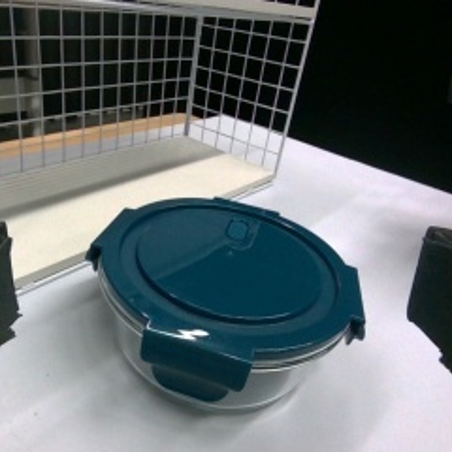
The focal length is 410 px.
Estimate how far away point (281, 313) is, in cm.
20.4
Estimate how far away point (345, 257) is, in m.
0.389
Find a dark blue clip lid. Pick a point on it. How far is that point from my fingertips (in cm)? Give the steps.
Where the fingertips would meet: pixel (208, 253), depth ≈ 11.4 cm
Dark blue clip lid: pixel (223, 270), depth ≈ 22.9 cm
Forward = object depth - fingertip depth = 22.9 - 11.4 = 11.5 cm
Right of the fingertips ≈ 1.8 cm
Down from the fingertips ≈ 1.7 cm
Total distance = sqrt(forward^2 + right^2 + down^2) = sqrt(11.5^2 + 1.8^2 + 1.7^2) = 11.8 cm
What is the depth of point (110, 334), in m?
0.271
